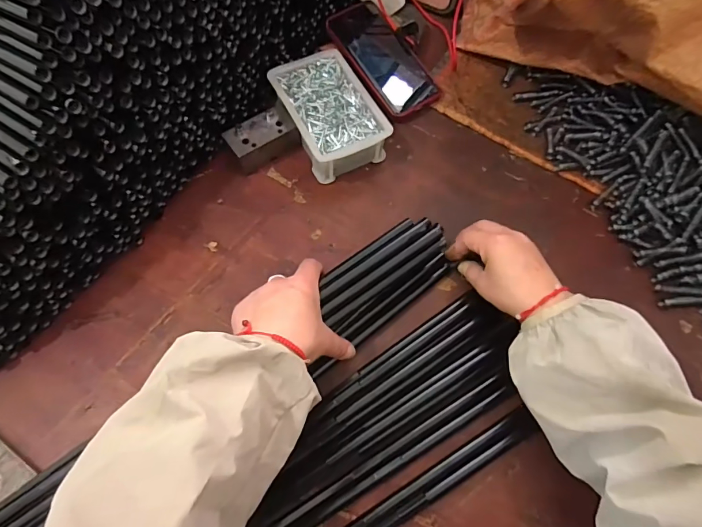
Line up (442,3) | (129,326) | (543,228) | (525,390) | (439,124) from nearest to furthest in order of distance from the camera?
(525,390) < (129,326) < (543,228) < (439,124) < (442,3)

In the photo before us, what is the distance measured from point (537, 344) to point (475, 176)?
0.247 m

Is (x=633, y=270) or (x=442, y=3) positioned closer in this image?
(x=633, y=270)

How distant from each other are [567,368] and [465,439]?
13.2 cm

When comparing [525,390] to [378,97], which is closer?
[525,390]

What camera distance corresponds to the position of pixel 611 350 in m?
0.295

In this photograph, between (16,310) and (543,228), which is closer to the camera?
(16,310)

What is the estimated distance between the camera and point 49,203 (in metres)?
0.357

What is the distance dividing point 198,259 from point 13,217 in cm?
15.9

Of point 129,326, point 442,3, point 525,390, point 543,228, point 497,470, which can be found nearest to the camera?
point 525,390

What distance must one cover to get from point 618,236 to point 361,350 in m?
0.326

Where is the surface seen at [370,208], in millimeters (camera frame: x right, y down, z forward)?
(23, -64, 482)

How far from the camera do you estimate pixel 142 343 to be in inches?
16.23

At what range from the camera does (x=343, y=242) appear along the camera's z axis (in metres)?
0.468

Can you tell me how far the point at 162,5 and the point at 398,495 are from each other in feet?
1.562

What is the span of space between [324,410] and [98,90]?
336 mm

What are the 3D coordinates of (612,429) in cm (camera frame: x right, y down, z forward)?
(19.3, 12.2, 29.5)

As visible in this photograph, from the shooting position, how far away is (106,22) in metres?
0.337

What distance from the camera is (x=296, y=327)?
321 millimetres

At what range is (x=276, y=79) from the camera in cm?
48.8

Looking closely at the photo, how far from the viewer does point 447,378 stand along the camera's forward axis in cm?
40.7

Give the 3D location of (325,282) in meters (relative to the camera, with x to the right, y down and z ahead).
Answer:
(-0.023, 0.018, 0.381)

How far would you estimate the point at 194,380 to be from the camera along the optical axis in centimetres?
25.8
